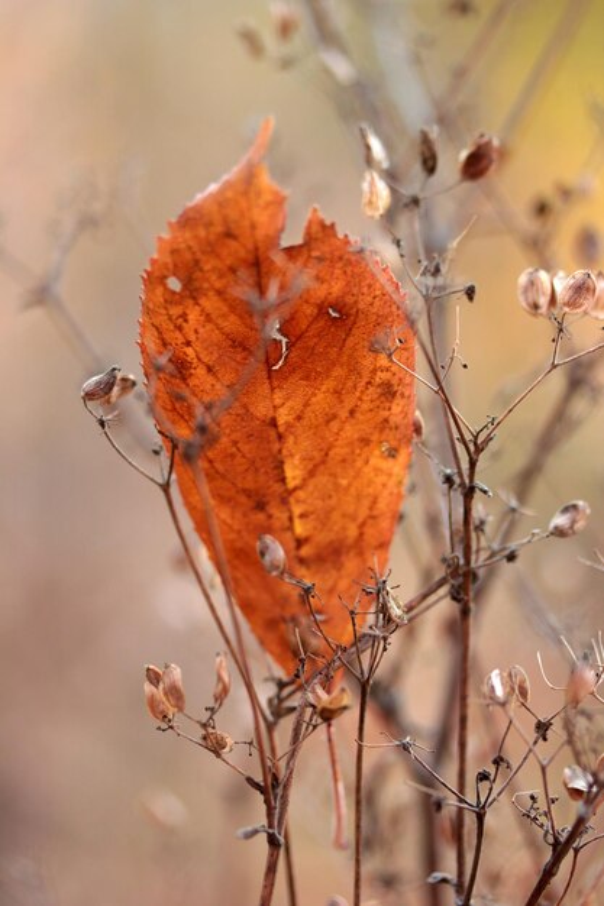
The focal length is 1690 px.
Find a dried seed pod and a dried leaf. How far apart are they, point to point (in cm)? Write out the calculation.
Dried seed pod: pixel (222, 680), depth ≈ 22.1 cm
Dried leaf: pixel (280, 395), depth ≈ 21.4 cm
Offset in the image plane ≈ 3.8 cm
Depth offset = 22.1 - 21.4 = 0.7 cm
Total distance = √(offset in the image plane² + depth offset²) = √(3.8² + 0.7²) = 3.9 cm
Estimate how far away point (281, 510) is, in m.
0.22
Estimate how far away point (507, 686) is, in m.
0.22
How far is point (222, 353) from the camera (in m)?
0.21
